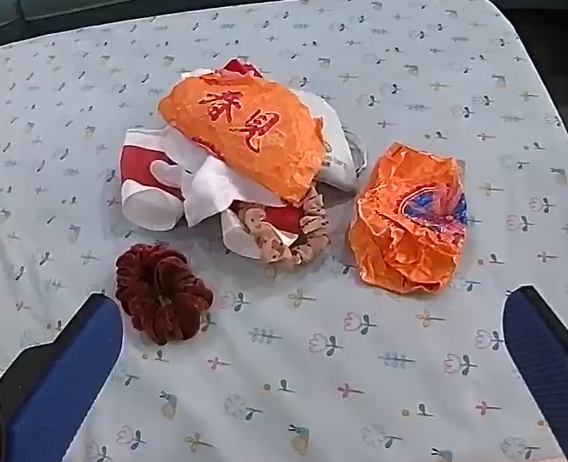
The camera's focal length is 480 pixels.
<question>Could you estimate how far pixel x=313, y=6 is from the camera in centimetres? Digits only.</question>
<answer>58.1</answer>
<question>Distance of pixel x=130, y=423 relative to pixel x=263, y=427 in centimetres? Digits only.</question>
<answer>10.0</answer>
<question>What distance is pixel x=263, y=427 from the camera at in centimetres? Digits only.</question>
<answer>32.1</answer>
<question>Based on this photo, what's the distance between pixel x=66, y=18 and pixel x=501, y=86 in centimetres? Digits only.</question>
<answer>96.1</answer>
